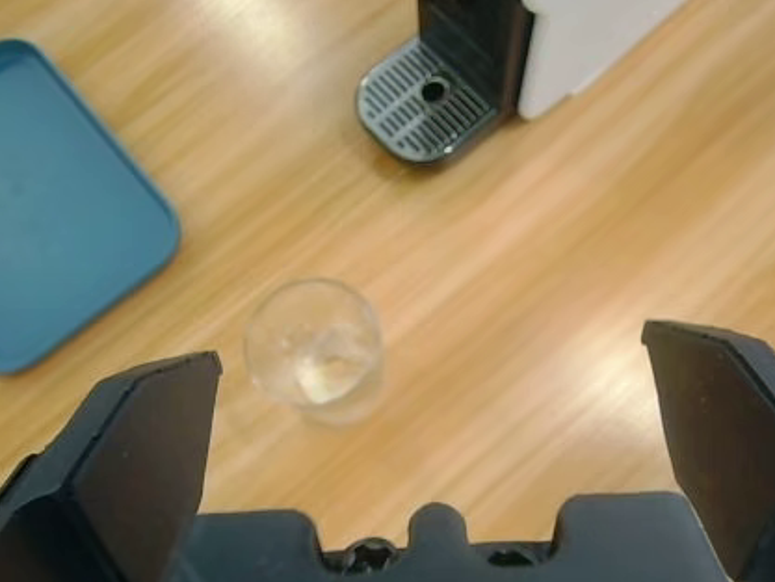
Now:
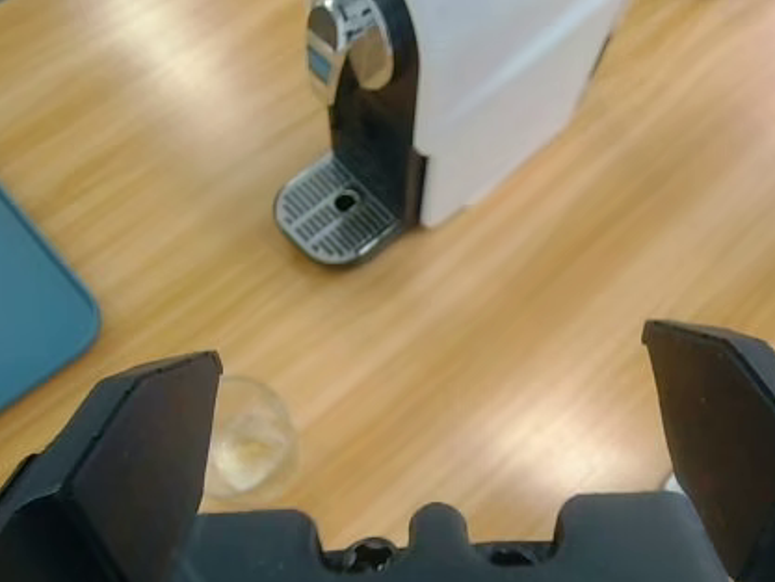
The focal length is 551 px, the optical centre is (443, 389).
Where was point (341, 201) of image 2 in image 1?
[428, 90]
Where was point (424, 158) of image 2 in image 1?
[532, 20]
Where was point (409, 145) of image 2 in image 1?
[516, 1]
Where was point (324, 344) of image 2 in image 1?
[411, 255]
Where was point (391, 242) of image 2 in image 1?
[485, 136]
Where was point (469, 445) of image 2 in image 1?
[572, 366]
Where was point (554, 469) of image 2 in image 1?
hidden
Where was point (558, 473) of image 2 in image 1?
hidden
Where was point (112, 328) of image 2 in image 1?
[193, 239]
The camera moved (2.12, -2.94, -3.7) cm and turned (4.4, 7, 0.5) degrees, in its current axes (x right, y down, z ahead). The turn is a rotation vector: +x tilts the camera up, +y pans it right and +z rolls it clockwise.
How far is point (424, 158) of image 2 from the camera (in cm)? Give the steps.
Match in image 1: (532, 20)
Lens distortion: small
Corrected for the turn = (532, 20) rotated by (-4.4, -7, -0.5) degrees = (459, 82)
Shift in y = 82 - 158 = -76 px
Pixels from centre = 82 - 389 = -307 px
Depth = (focal length * move down - pixels from centre * move ahead) / shift = (551 * (-2.94) - (-307) * (-3.7)) / (-76) = (-1619.94 - 1135.9) / (-76) = -2755.84 / (-76) = 36.3 cm
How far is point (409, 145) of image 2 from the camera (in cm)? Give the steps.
Match in image 1: (516, 1)
Lens distortion: small
Corrected for the turn = (516, 1) rotated by (-4.4, -7, -0.5) degrees = (443, 64)
Shift in y = 64 - 145 = -81 px
Pixels from centre = 64 - 389 = -325 px
Depth = (focal length * move down - pixels from centre * move ahead) / shift = (551 * (-2.94) - (-325) * (-3.7)) / (-81) = (-1619.94 - 1202.5) / (-81) = -2822.44 / (-81) = 34.8 cm
